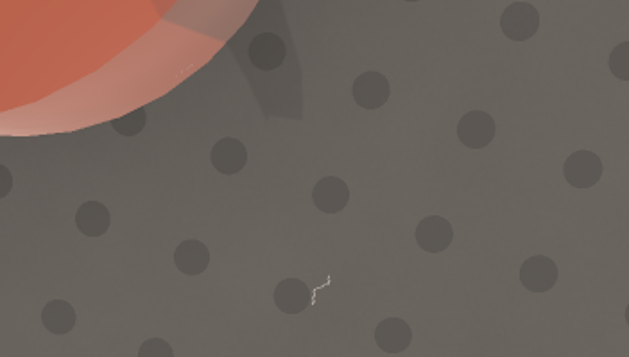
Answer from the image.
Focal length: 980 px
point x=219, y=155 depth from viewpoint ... 179 millimetres.
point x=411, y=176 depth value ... 178 millimetres.
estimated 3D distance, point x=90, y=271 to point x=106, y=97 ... 41 millimetres.
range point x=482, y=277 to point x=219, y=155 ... 53 millimetres.
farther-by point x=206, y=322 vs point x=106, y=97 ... 26 millimetres.
